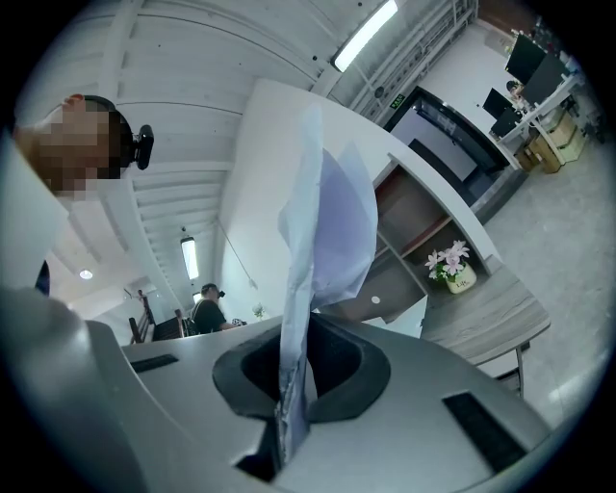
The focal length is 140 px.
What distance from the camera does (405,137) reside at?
2.245m

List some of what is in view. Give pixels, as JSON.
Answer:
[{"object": "paper", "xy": [322, 221]}]

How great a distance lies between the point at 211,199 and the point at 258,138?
120.8 cm

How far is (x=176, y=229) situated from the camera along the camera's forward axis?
67.50 inches

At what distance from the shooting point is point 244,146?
124.7cm

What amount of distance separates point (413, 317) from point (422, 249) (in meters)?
0.288

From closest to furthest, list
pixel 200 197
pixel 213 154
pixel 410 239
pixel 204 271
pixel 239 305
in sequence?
1. pixel 410 239
2. pixel 213 154
3. pixel 200 197
4. pixel 239 305
5. pixel 204 271

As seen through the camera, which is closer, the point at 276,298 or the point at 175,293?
the point at 276,298

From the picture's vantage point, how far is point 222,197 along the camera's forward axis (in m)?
1.833

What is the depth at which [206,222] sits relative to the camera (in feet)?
6.684

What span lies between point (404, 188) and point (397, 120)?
126.87 inches

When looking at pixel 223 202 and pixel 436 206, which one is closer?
pixel 436 206

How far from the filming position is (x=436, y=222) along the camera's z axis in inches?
19.06

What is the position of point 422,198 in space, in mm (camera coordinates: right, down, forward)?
(484, -198, 512)

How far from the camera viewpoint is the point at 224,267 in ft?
8.085

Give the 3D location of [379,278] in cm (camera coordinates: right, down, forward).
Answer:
(38.6, 18.1, 73.1)

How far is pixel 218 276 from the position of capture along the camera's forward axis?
306.8 cm

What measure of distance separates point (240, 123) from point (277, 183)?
986 millimetres
